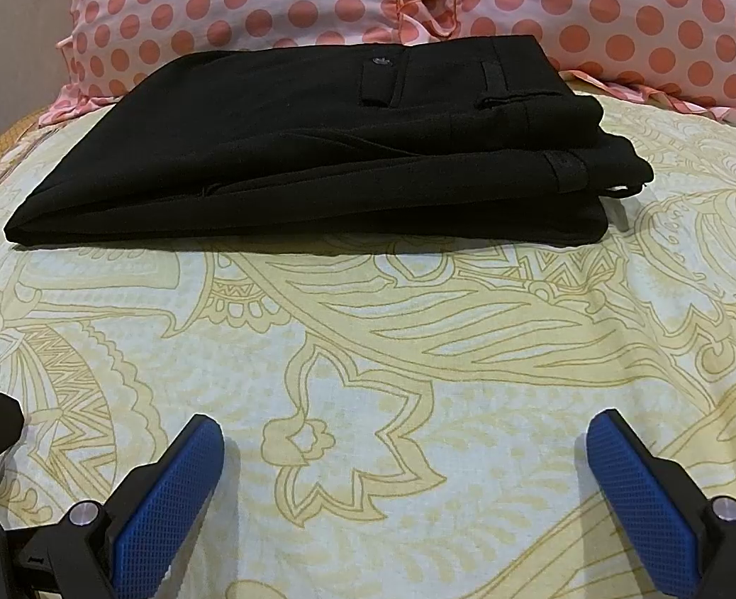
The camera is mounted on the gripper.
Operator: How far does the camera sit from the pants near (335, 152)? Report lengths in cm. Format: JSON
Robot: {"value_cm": 16.3}
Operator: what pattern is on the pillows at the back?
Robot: Polka dots
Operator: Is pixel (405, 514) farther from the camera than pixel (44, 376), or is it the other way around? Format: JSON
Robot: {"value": "pixel (44, 376)"}
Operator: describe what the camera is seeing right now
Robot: A folded pair of black pants lies on a bed with a yellow and white patterned sheet, with pink dotted pillows behind it and blue-padded gripper fingers in front.
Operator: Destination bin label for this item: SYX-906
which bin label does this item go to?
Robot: SYX-906
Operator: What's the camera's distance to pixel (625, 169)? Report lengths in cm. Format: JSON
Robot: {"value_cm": 15.3}
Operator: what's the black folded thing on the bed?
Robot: It's a folded pair of pants.
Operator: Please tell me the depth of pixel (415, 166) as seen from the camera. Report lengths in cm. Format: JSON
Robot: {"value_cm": 15.9}
